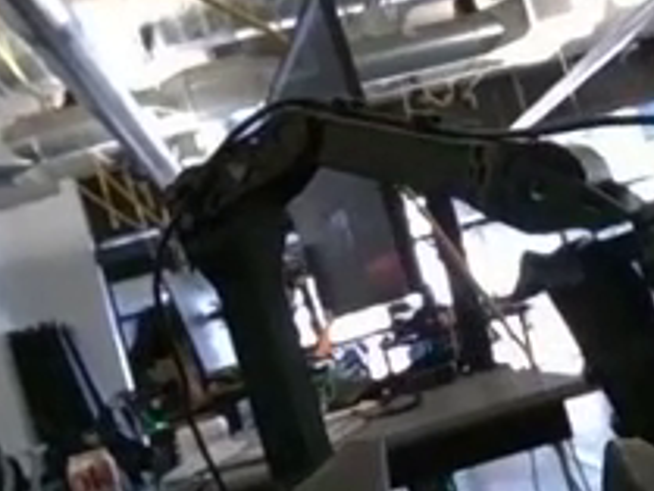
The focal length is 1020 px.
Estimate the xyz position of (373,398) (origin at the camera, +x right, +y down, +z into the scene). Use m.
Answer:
(0.071, 0.225, 1.471)

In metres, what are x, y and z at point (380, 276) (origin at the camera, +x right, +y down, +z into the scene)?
(0.067, 0.039, 1.221)

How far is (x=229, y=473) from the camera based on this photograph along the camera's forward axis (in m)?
1.228

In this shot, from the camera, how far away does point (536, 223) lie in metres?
0.597

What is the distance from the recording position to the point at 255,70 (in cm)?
503.5

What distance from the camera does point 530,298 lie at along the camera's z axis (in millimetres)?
618

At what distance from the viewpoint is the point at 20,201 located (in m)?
5.247

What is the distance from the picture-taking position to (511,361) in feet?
4.931

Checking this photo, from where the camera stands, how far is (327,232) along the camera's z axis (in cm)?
133.9

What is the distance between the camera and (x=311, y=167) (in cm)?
70.9

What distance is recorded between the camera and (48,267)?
518.7cm

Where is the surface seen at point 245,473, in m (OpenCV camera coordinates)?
(-0.092, 0.266, 1.171)
